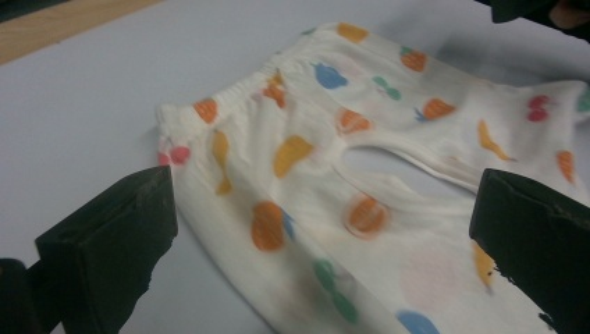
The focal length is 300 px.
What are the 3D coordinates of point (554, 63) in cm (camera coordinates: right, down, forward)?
(28.2, -11.3, 32.6)

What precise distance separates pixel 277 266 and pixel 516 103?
257 mm

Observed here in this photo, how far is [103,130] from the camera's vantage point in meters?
0.200

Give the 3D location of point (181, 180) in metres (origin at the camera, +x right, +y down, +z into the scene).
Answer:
(-0.067, 0.008, 0.178)

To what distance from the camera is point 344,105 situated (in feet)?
0.772

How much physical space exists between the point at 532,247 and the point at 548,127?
217 mm

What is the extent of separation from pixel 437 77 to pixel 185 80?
225 millimetres

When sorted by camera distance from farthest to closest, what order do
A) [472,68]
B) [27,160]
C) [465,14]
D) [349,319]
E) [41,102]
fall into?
[465,14] → [472,68] → [41,102] → [27,160] → [349,319]

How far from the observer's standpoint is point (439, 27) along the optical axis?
1.123 ft

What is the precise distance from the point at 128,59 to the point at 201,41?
6.4 centimetres

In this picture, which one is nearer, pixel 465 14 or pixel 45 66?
pixel 45 66

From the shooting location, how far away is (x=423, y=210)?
7.35 inches

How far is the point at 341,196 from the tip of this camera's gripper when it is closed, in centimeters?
6.9

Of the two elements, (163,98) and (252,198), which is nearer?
(252,198)

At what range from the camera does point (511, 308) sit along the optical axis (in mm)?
159

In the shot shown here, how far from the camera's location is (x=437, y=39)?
1.065 feet

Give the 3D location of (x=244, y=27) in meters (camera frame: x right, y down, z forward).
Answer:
(-0.051, -0.139, 0.299)

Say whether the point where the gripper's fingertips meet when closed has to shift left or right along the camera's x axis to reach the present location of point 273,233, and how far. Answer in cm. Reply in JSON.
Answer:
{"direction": "left", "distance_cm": 2.1}

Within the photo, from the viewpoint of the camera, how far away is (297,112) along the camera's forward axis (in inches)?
8.44

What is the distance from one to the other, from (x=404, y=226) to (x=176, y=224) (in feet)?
0.459

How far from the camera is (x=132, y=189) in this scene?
0.070m

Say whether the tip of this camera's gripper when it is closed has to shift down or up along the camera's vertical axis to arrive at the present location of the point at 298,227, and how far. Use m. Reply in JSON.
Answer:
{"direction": "down", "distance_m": 0.023}

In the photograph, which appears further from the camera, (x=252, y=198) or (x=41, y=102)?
(x=41, y=102)

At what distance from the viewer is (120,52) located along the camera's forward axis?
25.2 centimetres

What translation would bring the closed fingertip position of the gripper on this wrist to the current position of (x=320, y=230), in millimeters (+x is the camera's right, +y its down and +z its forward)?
(5, 28, 59)

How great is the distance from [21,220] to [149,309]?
8.7 cm

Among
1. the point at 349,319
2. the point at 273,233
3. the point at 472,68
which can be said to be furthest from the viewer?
the point at 472,68
